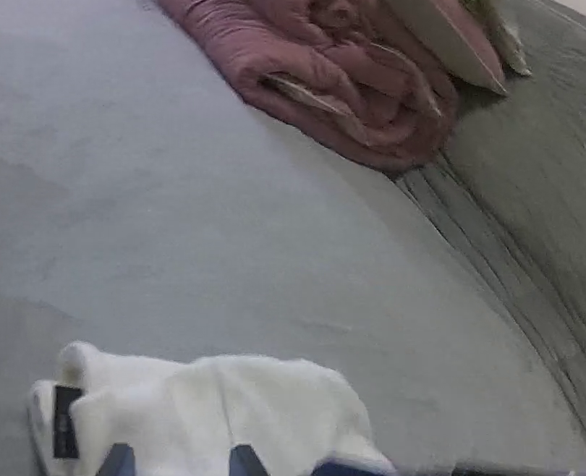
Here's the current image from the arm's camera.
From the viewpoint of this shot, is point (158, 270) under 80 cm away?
Yes
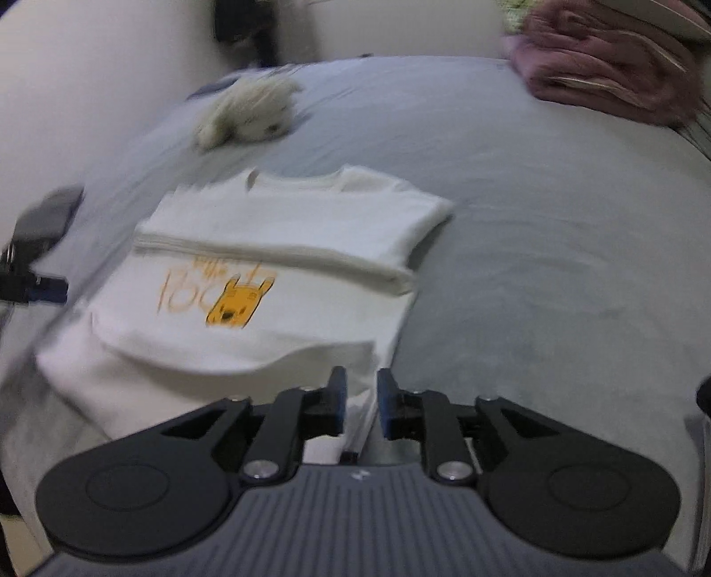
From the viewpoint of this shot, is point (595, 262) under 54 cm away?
Yes
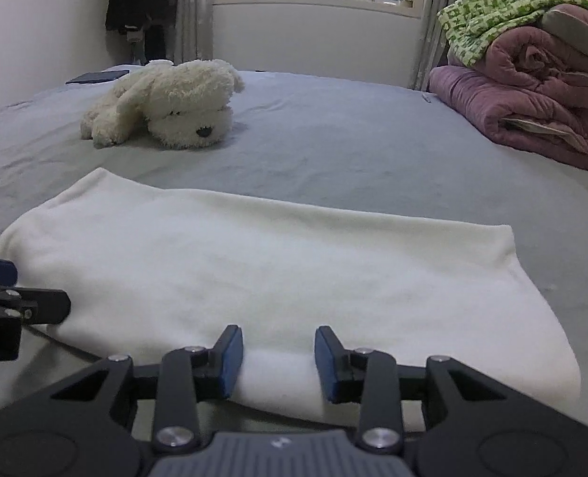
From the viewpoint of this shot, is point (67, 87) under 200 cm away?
Yes
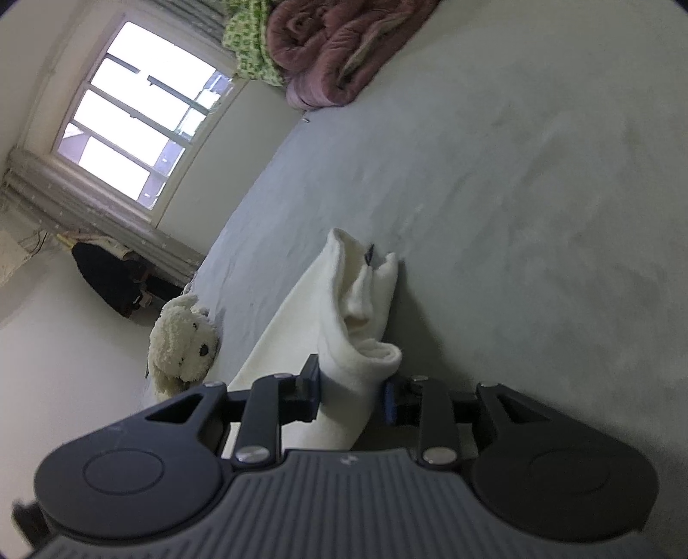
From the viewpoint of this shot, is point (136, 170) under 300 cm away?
Yes
